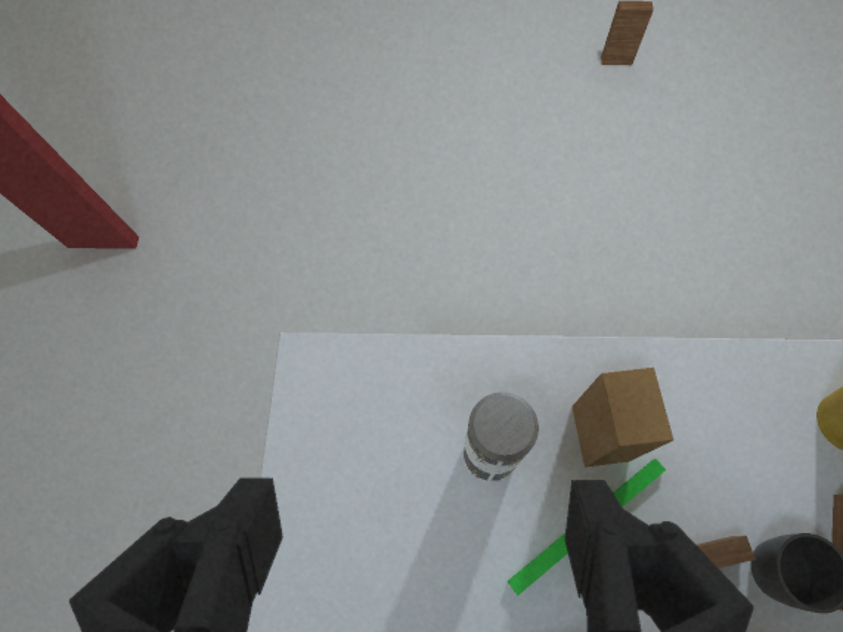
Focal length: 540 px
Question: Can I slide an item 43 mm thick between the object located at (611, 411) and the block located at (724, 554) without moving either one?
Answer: yes

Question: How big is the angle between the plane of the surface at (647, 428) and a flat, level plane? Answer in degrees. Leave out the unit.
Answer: 0

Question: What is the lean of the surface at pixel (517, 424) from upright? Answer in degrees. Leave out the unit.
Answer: 90

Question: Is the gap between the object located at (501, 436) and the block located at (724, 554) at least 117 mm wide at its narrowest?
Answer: yes

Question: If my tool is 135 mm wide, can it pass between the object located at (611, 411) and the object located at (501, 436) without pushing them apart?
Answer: no

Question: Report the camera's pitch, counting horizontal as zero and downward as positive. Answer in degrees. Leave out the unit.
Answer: 66

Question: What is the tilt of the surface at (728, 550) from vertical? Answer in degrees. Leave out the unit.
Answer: 89

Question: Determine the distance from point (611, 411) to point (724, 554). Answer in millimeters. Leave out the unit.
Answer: 177

